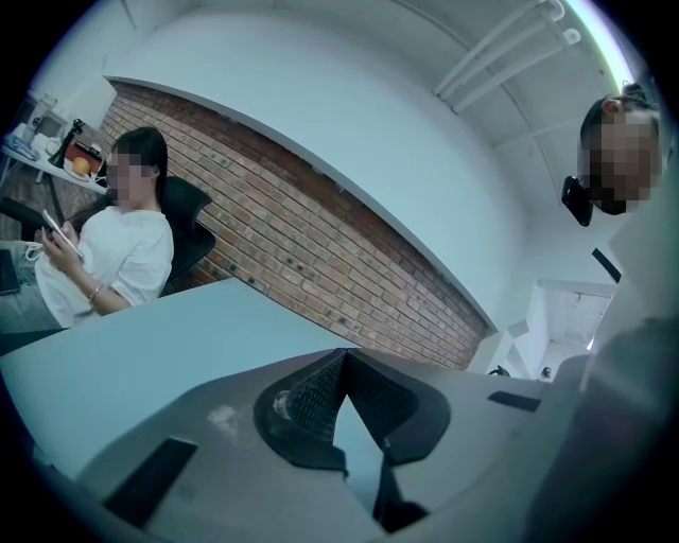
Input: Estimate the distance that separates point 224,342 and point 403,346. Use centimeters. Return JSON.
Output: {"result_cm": 103.9}
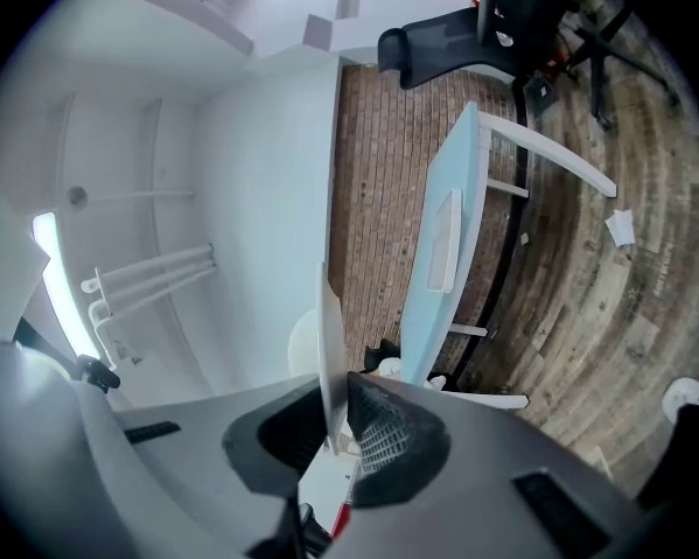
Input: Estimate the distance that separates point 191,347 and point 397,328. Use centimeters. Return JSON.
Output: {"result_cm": 249.1}
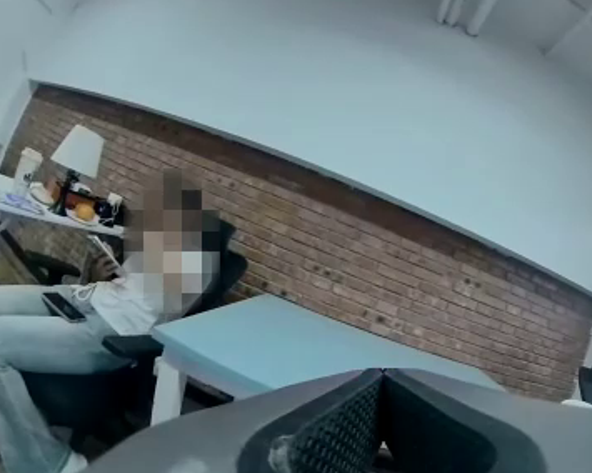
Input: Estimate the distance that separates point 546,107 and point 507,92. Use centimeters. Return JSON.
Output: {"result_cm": 31.5}
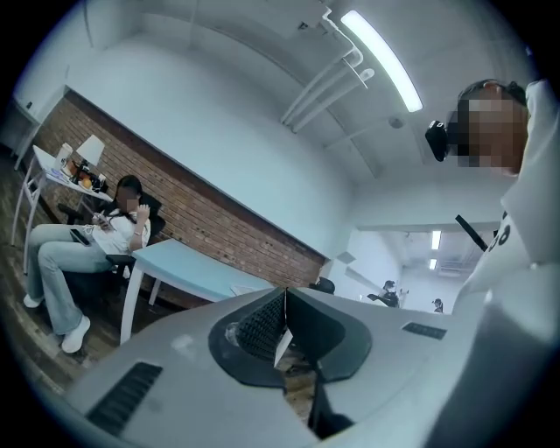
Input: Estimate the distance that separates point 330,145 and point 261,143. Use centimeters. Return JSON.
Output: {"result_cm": 120.1}
